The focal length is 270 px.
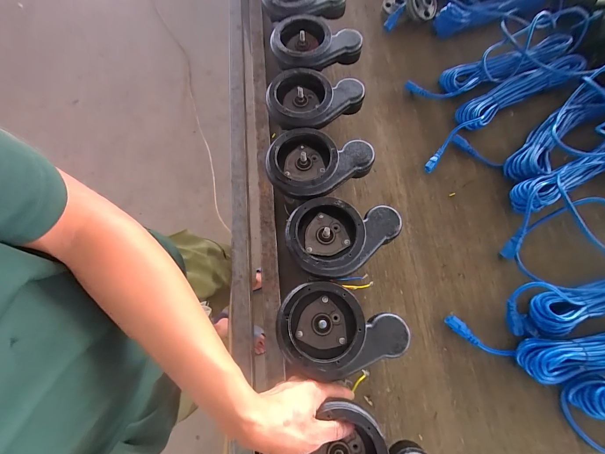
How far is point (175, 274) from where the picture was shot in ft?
0.89

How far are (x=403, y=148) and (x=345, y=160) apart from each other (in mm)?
314

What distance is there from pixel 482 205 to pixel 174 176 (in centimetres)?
166.2

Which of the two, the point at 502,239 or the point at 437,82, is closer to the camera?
the point at 502,239

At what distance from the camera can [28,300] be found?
0.23 metres

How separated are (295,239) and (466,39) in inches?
32.40

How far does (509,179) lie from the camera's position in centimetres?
62.7

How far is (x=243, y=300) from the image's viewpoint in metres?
0.54

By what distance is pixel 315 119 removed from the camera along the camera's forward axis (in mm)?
459

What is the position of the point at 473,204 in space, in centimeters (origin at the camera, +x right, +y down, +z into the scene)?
(39.7, -5.1, 62.9)

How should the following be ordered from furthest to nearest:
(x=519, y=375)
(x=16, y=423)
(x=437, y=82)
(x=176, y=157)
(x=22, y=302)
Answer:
(x=176, y=157) → (x=437, y=82) → (x=519, y=375) → (x=22, y=302) → (x=16, y=423)

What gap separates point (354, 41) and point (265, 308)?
0.54 metres

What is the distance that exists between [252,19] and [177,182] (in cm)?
120.6

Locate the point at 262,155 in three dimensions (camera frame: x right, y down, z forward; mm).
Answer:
(-93, -167, 632)

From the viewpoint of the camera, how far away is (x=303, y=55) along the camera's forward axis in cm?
50.3

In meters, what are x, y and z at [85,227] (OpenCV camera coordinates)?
(-0.181, 0.000, 0.226)

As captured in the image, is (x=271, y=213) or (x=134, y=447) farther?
(x=271, y=213)

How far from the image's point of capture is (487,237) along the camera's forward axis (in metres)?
0.59

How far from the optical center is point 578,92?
2.138 feet

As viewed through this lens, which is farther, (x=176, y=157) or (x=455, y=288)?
(x=176, y=157)

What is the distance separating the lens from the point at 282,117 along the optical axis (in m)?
0.47

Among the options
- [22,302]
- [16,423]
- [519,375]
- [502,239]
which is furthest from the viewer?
[502,239]

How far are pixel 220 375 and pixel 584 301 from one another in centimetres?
63.4
